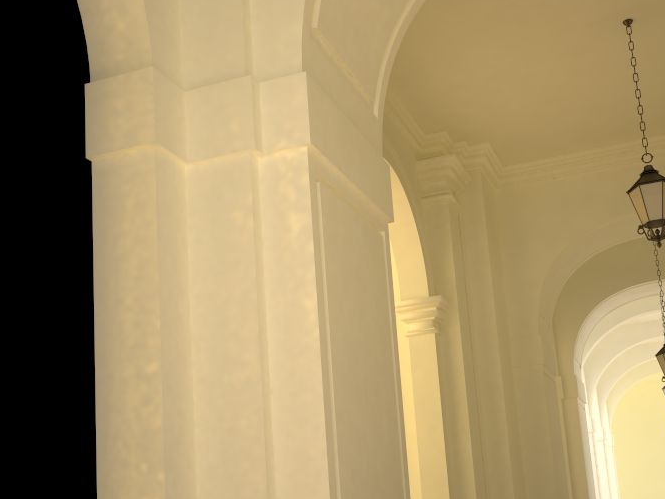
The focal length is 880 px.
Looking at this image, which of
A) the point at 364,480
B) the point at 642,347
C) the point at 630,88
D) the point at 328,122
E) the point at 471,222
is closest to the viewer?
the point at 364,480

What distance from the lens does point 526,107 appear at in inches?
450

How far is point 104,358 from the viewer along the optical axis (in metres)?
4.56

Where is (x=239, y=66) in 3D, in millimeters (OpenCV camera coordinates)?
(-513, -1008, 5087)

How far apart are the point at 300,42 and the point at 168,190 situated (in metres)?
1.13

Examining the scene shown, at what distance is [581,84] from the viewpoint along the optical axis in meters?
10.9

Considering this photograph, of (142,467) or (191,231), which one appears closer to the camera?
(142,467)

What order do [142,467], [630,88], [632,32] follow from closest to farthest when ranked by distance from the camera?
1. [142,467]
2. [632,32]
3. [630,88]

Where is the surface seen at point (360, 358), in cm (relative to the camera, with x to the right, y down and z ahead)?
(16, 64, 513)

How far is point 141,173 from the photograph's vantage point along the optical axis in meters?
4.77

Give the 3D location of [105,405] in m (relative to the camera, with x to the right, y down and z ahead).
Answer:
(-1.16, 0.80, 4.49)

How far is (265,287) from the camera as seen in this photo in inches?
188

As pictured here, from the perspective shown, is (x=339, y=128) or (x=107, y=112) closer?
(x=107, y=112)

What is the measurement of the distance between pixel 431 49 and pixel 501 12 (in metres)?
0.94

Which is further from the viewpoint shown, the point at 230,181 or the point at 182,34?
the point at 182,34

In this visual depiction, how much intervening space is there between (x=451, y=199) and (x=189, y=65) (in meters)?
7.01

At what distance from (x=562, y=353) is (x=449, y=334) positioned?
6.34 metres

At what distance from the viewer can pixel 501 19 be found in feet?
31.1

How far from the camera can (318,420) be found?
4.46 meters

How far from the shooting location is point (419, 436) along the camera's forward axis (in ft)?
35.2

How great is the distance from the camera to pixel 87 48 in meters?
5.10

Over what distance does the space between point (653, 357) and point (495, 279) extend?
18238 millimetres

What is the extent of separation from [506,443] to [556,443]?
5.52 feet
